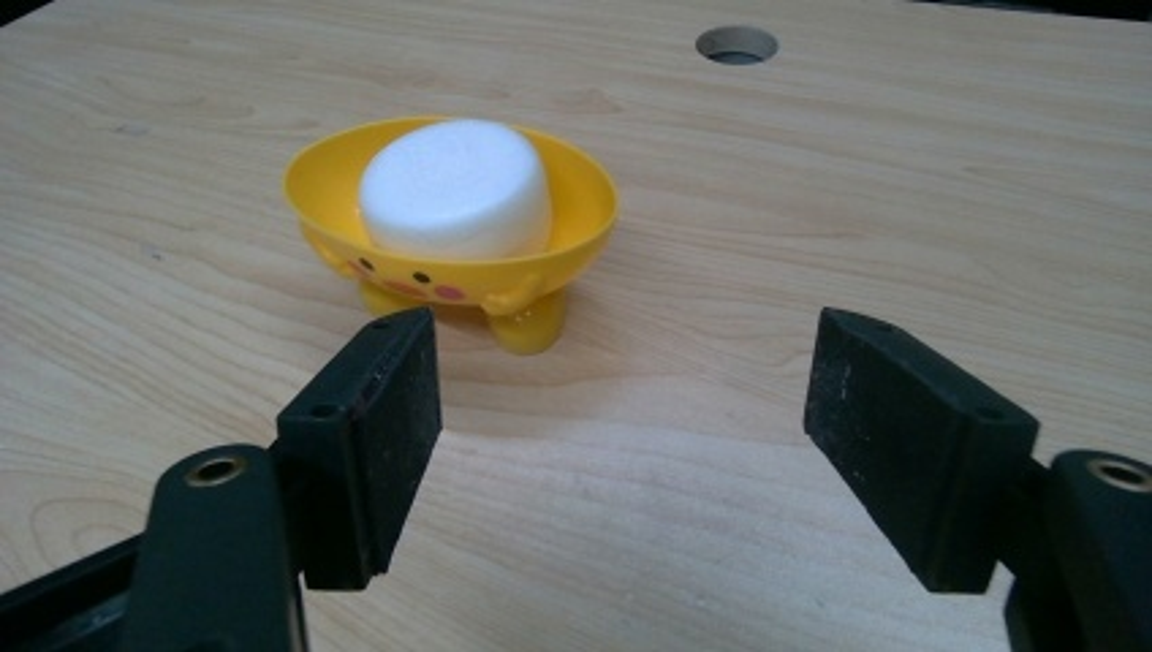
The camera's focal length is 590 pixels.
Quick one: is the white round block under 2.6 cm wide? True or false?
false
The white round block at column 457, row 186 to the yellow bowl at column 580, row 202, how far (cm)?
4.6
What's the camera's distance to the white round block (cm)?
19.2
